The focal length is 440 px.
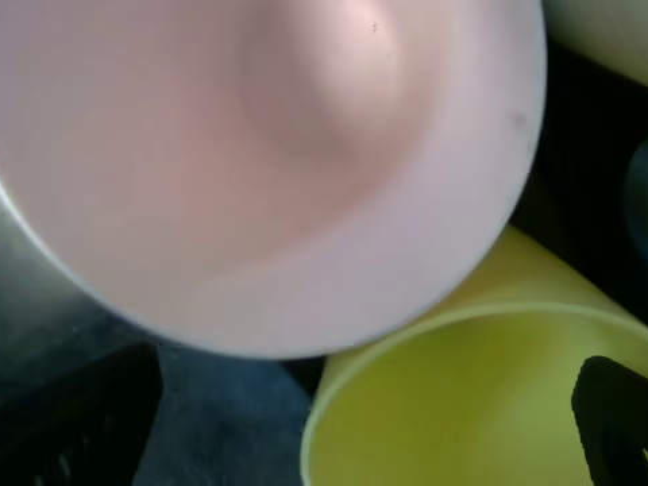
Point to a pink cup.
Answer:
[246, 161]

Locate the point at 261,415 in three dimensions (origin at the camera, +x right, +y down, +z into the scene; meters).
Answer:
(-0.027, 0.075, 0.191)

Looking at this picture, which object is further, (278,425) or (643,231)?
(278,425)

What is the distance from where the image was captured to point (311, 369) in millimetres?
181

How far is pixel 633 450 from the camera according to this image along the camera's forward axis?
6.9cm

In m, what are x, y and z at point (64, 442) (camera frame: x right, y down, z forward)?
(-0.045, 0.035, 0.078)

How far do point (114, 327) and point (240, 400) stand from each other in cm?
6.0

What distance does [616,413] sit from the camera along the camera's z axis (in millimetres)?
72

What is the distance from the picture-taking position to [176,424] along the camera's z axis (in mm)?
197

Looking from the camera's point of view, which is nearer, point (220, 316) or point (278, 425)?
point (220, 316)

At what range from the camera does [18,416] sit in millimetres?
71

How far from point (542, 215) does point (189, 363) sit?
14.9 centimetres

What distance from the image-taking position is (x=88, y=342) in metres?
0.182

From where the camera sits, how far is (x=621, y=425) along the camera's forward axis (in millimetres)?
70

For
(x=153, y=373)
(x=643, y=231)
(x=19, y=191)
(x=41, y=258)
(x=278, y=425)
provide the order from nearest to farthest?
(x=19, y=191) → (x=153, y=373) → (x=643, y=231) → (x=41, y=258) → (x=278, y=425)

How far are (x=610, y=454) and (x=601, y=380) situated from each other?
0.042 feet

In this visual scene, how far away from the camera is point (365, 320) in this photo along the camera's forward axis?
0.224 ft
